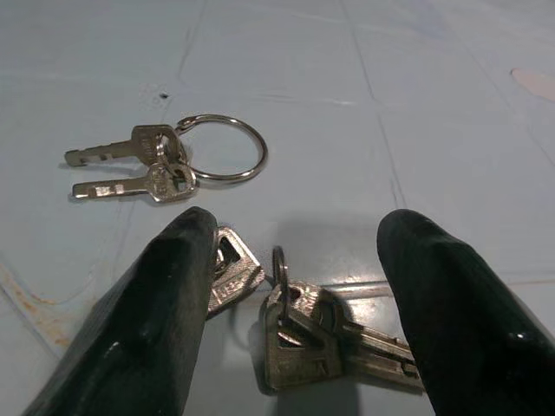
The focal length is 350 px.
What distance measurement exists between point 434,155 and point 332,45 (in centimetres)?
10.7

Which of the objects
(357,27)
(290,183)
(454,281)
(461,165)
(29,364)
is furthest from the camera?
(357,27)

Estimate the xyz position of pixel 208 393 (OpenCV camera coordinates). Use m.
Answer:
(-0.018, 0.051, 0.093)

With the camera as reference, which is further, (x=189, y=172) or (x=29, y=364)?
(x=189, y=172)

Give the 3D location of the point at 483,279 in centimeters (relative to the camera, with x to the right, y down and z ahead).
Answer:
(3.9, 1.4, 6.5)

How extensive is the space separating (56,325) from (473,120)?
9.00 inches

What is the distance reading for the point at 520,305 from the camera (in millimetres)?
62

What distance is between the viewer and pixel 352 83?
0.20 meters

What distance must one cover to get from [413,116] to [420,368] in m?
0.15

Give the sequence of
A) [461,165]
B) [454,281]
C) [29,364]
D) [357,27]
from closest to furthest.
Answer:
[454,281]
[29,364]
[461,165]
[357,27]

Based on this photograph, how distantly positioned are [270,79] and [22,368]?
6.21 inches

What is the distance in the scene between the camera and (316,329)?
0.350 ft

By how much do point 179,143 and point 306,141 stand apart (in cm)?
5.8

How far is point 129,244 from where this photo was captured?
11.4 cm

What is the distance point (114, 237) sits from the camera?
115 mm

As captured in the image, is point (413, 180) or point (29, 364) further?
point (413, 180)

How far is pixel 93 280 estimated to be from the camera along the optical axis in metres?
0.10

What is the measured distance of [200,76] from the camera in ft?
0.56

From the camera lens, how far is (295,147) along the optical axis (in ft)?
0.51

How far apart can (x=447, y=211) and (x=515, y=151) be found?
0.275 ft

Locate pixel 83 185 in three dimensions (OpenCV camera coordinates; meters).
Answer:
(-0.066, -0.006, 0.120)

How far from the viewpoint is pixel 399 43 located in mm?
260

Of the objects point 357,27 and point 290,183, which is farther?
point 357,27
